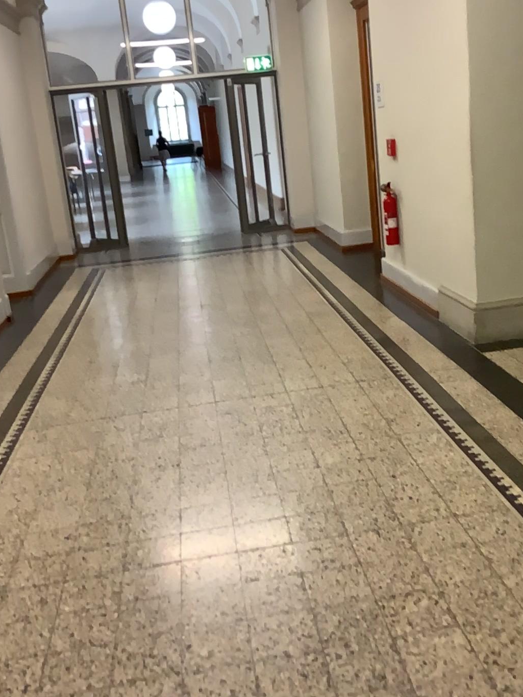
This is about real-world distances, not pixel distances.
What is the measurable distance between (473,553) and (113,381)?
9.26 ft

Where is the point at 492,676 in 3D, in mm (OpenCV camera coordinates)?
(609, 863, 2174)

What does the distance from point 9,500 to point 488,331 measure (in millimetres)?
2887

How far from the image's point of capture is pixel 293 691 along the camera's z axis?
7.26 feet

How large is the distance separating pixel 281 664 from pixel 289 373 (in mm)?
2562

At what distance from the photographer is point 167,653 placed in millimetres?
2423

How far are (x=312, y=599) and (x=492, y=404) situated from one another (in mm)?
1798

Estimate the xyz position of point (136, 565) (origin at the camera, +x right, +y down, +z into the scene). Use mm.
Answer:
(-438, 759, 2916)

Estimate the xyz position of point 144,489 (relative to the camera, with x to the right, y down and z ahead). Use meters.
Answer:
(-0.50, 0.60, 3.52)

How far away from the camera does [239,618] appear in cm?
254

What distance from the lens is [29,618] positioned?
268 centimetres

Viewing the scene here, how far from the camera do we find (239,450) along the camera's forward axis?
12.5ft

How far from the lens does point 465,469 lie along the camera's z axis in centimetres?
334

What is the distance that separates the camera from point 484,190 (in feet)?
15.6

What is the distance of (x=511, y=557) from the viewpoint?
2.68 m

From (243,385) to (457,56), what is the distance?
2.32 m

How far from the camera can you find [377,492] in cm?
325
